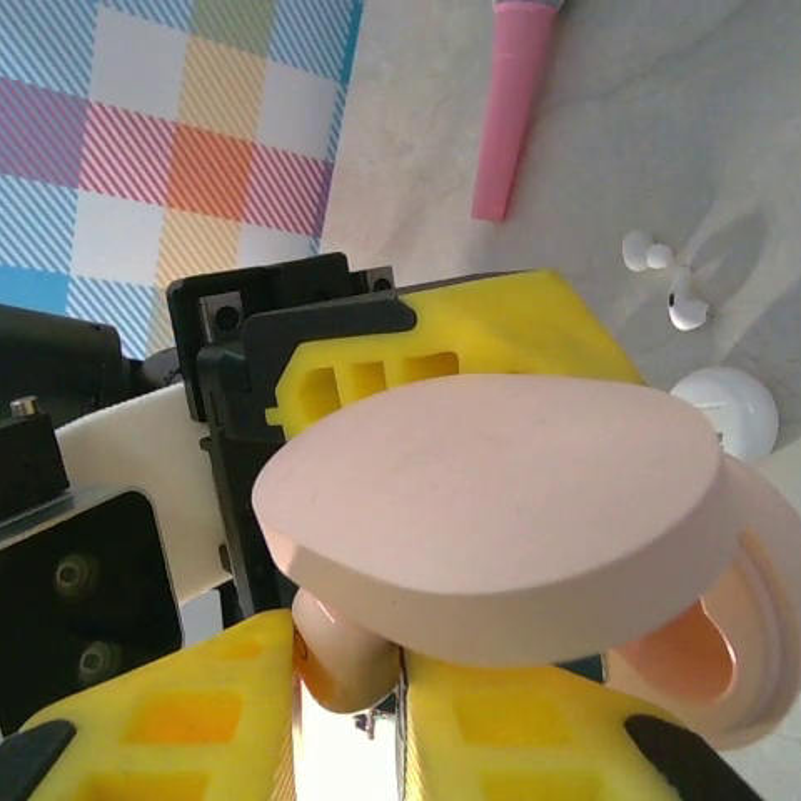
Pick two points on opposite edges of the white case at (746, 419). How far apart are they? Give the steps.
Actual size ≈ 4.4 cm
Endpoints: (700, 369), (772, 448)
Size in the image = sqrt((772 - 700)^2 + (448 - 369)^2) = 107 px
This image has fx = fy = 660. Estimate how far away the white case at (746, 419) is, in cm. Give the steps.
Distance from the camera = focal length * actual size / size in the image = 660 * 4.4 / 107 = 27.1 cm
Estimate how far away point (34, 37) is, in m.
0.616
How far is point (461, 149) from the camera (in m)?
0.502
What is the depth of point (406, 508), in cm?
6.8
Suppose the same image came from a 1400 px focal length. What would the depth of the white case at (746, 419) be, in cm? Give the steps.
Distance from the camera = focal length * actual size / size in the image = 1400 * 4.4 / 107 = 57.6 cm
